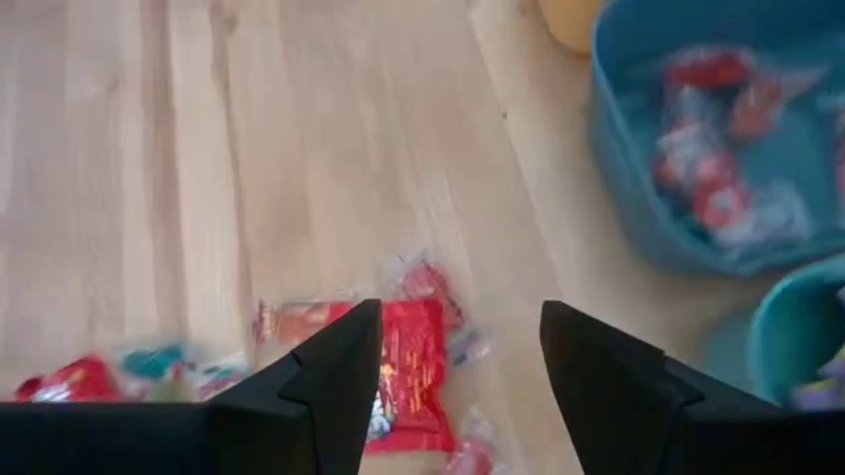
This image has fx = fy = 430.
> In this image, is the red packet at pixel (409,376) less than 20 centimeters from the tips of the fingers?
yep
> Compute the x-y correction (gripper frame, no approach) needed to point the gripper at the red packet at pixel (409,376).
left: 1.8 centimeters and down: 9.5 centimeters
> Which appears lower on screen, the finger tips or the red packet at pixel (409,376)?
the red packet at pixel (409,376)
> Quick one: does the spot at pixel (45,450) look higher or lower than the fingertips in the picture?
lower
